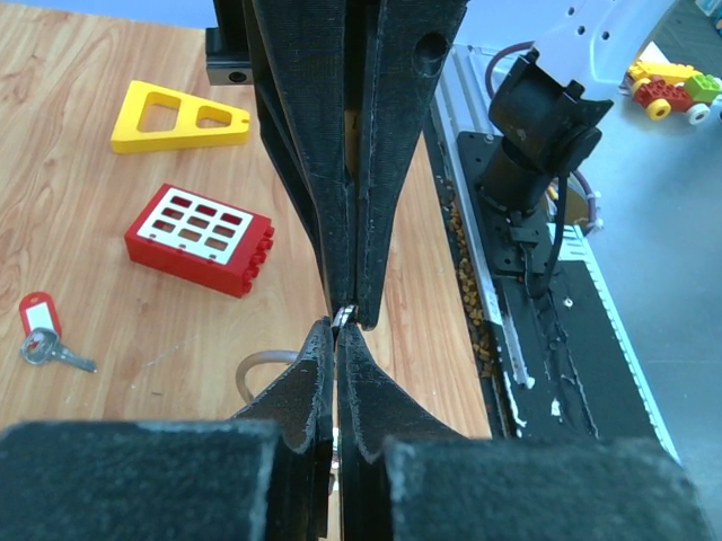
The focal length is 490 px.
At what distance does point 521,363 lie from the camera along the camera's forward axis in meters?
0.406

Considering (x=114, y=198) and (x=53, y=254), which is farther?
(x=114, y=198)

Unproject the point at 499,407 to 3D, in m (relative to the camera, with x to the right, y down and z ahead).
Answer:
(0.108, 0.108, 0.388)

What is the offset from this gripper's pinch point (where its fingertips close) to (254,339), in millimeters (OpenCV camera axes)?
(-74, 34, 219)

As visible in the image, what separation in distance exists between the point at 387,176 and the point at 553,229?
0.427 m

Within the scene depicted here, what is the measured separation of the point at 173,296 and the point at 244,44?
26.1cm

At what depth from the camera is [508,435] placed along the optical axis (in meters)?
0.374

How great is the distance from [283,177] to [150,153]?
351mm

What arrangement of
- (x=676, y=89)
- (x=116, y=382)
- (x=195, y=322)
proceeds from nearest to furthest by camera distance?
1. (x=116, y=382)
2. (x=195, y=322)
3. (x=676, y=89)

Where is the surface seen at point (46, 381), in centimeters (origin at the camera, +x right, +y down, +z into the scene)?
(-21.2, 7.5, 31.7)

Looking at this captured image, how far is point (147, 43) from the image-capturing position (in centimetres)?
56.2

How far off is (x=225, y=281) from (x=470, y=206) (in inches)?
10.36

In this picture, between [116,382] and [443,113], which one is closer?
[116,382]

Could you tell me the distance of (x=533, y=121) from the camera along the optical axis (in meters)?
0.411

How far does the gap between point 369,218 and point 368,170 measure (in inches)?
0.52

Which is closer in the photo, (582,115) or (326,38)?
(326,38)

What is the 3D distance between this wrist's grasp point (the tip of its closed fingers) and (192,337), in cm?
24.3

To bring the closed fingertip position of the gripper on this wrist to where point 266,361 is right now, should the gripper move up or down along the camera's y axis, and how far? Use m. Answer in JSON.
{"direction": "down", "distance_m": 0.049}

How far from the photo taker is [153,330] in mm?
355

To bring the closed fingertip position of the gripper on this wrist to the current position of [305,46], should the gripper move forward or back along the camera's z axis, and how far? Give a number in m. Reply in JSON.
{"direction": "back", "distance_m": 0.043}

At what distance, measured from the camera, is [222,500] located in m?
0.030

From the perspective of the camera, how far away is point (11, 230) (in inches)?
14.91

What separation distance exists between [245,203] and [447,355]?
0.737 ft

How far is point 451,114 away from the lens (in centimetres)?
59.7

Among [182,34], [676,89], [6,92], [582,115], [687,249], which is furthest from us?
[676,89]

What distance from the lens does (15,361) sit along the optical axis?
32.0cm

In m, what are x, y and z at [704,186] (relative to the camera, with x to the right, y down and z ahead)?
(0.423, -0.104, 0.614)
